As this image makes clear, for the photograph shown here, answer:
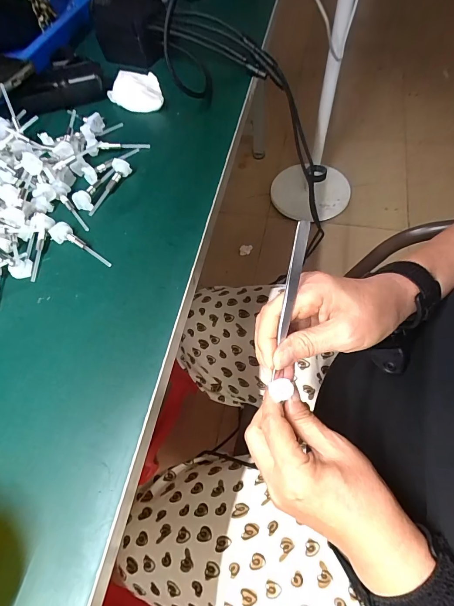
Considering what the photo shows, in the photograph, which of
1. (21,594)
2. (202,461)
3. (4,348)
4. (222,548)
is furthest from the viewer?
(202,461)

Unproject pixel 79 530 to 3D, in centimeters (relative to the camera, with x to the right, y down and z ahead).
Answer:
(-8.8, 13.5, 19.6)

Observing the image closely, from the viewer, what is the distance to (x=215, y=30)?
383mm

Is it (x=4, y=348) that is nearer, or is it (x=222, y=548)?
(x=4, y=348)

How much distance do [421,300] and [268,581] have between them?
32.4 cm

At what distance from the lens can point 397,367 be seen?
0.991 ft

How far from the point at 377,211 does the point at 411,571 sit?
112.4cm

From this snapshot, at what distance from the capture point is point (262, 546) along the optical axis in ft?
1.183

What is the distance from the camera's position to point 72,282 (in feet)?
0.936

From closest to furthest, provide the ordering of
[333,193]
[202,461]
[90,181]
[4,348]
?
[4,348]
[90,181]
[202,461]
[333,193]

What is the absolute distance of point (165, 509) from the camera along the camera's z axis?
42.9 centimetres

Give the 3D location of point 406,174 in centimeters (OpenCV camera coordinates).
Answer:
(65.0, -46.6, 119.0)

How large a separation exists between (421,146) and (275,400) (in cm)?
131.7

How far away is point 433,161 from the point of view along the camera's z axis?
1200mm

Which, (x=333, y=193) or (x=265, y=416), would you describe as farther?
(x=333, y=193)

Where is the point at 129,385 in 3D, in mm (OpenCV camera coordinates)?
(-70, 59, 235)

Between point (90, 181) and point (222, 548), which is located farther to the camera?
point (222, 548)

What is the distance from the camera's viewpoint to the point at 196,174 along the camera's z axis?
1.088 ft

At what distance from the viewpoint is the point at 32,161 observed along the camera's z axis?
30.8cm

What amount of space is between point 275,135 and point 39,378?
134.7 centimetres

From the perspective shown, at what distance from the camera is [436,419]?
0.240 m

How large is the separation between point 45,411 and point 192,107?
0.343 metres

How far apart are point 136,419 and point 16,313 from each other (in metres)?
0.145
